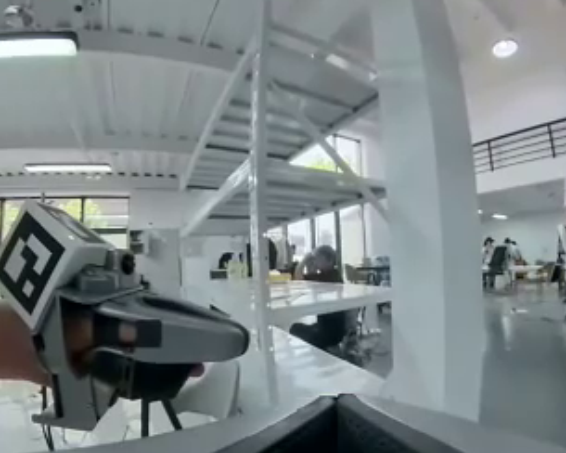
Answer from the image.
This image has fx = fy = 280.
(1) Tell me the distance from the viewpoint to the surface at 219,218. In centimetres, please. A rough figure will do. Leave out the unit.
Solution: 166
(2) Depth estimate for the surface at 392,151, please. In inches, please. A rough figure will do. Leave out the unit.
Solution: 35
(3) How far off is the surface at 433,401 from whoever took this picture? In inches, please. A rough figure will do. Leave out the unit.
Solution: 27
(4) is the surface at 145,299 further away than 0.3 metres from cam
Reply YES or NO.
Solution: NO
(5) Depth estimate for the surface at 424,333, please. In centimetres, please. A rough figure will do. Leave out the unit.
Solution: 75
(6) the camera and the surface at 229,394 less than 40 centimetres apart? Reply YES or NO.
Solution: NO
